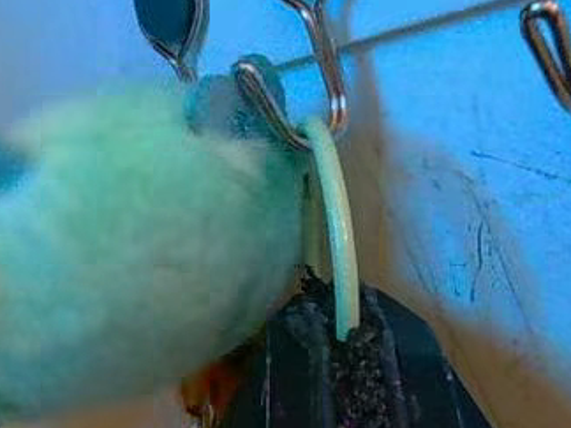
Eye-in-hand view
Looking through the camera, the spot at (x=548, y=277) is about 0.099 m away.
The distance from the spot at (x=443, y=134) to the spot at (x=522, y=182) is 0.014 m.
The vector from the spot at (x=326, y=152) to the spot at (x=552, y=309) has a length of 0.038 m.
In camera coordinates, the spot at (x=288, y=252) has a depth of 0.103 m.
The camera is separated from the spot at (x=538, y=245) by 0.099 m.
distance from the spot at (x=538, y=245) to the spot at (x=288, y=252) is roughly 0.035 m
